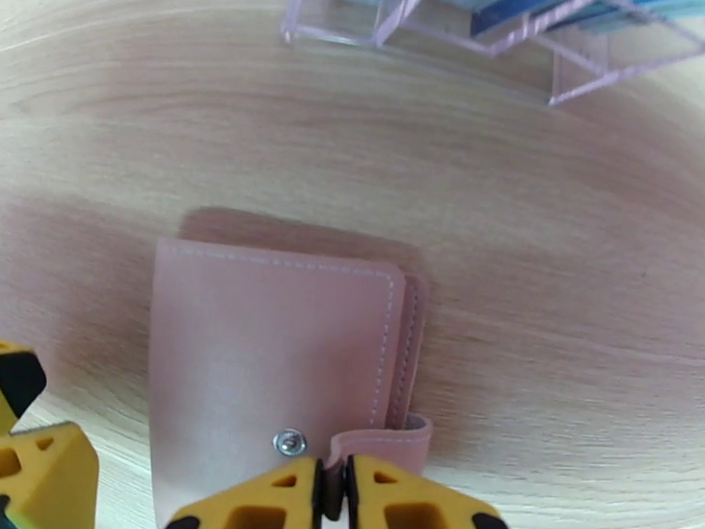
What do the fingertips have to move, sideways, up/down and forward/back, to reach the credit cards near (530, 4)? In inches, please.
1.8 inches right, then 4.3 inches up, then 1.4 inches forward.

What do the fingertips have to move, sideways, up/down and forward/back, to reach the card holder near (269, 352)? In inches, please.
0.7 inches left, then 0.6 inches up, then 1.1 inches forward.

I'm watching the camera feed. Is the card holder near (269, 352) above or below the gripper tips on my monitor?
Above.

